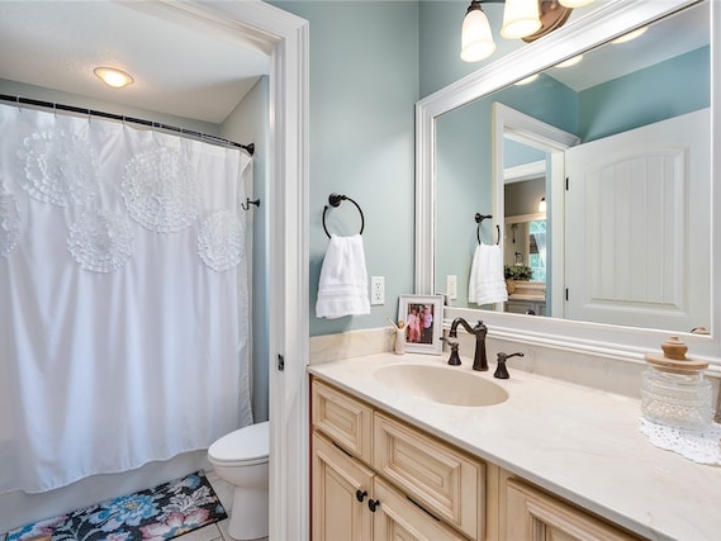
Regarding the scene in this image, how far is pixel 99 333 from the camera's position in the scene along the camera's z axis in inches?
74.9

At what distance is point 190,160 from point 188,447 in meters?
1.70

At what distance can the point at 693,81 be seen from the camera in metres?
0.89

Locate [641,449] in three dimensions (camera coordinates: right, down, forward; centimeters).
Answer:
(55, 35, 68)

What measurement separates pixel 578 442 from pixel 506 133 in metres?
1.11

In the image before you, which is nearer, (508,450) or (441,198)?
(508,450)

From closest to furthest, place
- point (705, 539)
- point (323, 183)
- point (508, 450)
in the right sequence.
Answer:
point (705, 539)
point (508, 450)
point (323, 183)

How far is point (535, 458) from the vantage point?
0.66m

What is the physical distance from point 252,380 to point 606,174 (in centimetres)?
229

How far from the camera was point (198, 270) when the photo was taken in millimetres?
2178

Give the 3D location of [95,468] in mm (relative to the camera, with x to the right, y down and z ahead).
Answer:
(-1365, 1021, 1892)

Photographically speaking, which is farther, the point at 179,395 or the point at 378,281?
the point at 179,395

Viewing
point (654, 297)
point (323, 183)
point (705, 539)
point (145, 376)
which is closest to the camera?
point (705, 539)

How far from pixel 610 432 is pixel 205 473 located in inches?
89.9

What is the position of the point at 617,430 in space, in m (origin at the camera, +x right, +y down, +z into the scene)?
(0.56, 0.35, 0.77)

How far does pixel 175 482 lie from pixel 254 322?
102cm

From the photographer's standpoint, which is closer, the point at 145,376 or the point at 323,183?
the point at 323,183

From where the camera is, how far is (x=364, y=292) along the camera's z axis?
4.58 feet

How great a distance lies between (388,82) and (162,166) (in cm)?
135

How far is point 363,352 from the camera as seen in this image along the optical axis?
4.85ft

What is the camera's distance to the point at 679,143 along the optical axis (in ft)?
3.03

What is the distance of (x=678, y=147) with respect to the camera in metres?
0.93

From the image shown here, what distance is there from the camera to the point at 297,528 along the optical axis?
4.37 ft
